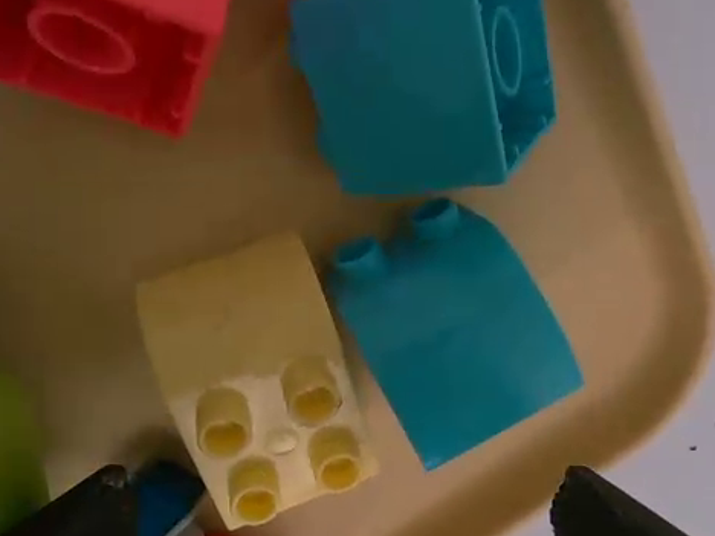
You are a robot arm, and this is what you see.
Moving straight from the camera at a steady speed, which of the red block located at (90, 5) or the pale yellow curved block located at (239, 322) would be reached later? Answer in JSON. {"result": "the pale yellow curved block"}
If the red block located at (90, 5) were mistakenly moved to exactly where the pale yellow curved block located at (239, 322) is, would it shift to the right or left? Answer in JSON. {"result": "right"}
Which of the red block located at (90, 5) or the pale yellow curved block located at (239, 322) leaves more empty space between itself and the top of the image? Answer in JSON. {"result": "the pale yellow curved block"}
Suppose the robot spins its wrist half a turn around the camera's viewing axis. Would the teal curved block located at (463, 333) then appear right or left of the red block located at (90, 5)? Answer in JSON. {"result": "left"}
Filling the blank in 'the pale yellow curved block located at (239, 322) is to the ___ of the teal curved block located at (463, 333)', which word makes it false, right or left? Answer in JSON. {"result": "right"}
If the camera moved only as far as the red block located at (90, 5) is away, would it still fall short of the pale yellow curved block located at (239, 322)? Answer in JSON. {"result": "yes"}
